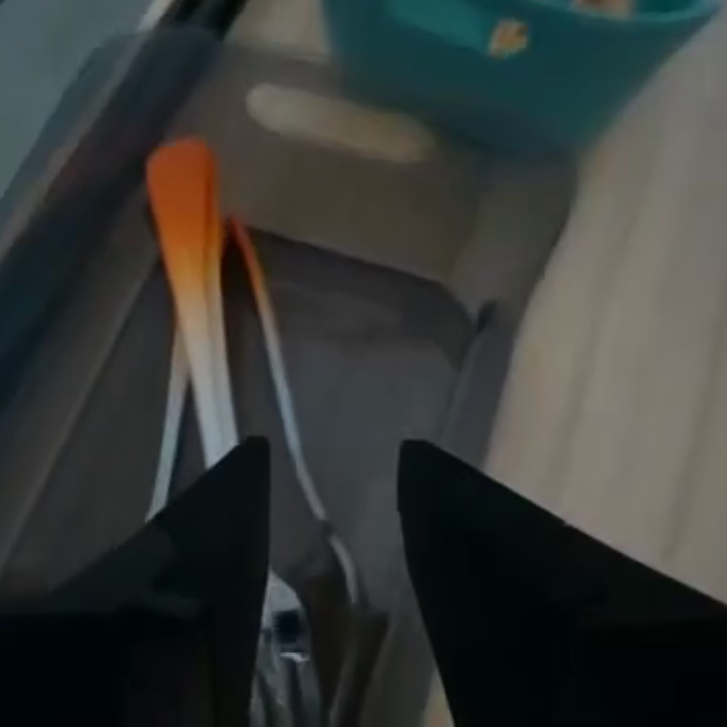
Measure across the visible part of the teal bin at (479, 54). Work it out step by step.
Real size ~ 11.4 cm
Opposite edges: (342, 65), (659, 65)
Apparent size = 659 - 342 = 317 px
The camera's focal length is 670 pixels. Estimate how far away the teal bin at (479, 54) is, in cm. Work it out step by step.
Depth = focal length * real size / apparent size = 670 * 11.4 / 317 = 24.1 cm
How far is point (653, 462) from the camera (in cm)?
21.6
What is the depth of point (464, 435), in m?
0.221
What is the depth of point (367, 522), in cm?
21.1
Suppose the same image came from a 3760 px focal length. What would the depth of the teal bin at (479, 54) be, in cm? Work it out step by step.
Depth = focal length * real size / apparent size = 3760 * 11.4 / 317 = 135.2 cm
